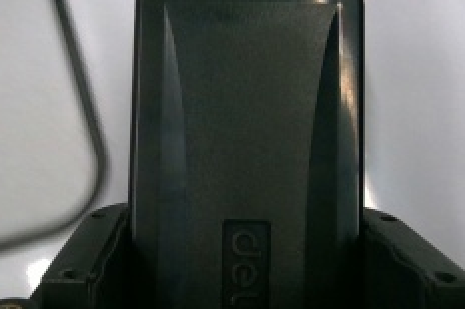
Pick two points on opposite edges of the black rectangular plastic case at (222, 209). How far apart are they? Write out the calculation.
Physical size: about 4.1 cm
Edge pixels: (132, 208), (358, 211)
Size in the image = sqrt((358 - 132)^2 + (211 - 208)^2) = 226 px
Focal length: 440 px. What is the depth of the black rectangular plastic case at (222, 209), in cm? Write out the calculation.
Depth = focal length * physical size / size in the image = 440 * 4.1 / 226 = 8.0 cm
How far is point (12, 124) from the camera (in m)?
0.12
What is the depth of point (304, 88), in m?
0.08
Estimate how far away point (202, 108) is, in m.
0.08
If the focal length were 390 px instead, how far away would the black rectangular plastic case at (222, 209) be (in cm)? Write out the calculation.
Depth = focal length * physical size / size in the image = 390 * 4.1 / 226 = 7.1 cm
